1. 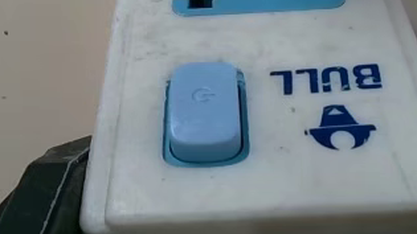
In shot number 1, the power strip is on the right.
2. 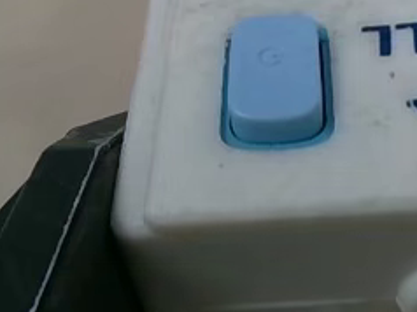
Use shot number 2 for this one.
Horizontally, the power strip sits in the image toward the right.
